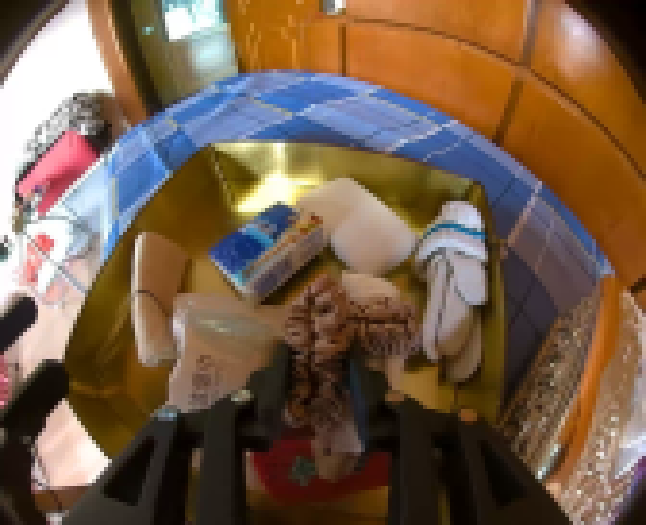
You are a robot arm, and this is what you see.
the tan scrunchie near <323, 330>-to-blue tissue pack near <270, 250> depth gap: 43 mm
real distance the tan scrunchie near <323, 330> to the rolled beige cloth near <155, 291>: 117 mm
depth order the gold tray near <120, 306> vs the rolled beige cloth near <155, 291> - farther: the gold tray
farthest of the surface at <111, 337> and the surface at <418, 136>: the surface at <418, 136>
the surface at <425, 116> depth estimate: 312 mm
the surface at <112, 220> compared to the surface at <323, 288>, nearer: the surface at <323, 288>
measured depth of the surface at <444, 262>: 142 mm
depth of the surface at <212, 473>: 44 mm
